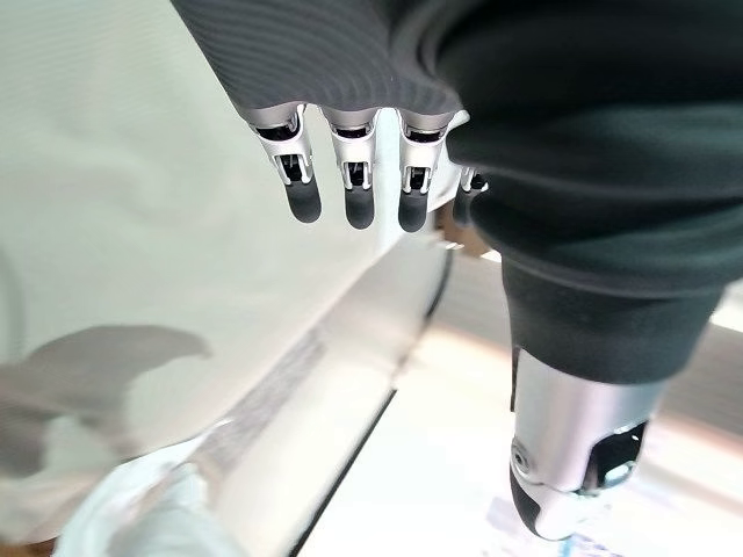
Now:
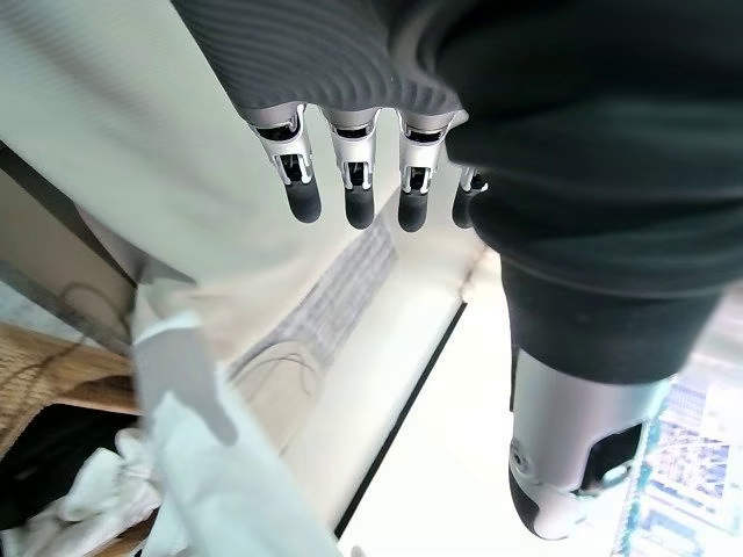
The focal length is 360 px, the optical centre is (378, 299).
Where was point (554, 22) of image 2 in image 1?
on the gripper
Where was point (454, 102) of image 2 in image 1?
on the gripper
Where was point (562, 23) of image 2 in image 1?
on the gripper
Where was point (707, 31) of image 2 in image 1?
on the gripper
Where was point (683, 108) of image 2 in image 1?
on the gripper
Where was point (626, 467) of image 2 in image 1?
on the gripper
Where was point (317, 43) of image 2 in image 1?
on the gripper
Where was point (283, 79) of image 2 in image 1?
on the gripper
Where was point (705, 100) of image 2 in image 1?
on the gripper
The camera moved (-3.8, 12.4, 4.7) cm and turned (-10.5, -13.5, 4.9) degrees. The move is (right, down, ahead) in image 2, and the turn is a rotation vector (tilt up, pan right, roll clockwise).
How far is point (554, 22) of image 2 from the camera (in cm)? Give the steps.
In image 1: it moves with the camera, so can't triangulate
Estimated depth ≈ 4.6 cm
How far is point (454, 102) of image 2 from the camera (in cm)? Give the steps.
In image 1: it moves with the camera, so can't triangulate
Estimated depth ≈ 8.1 cm
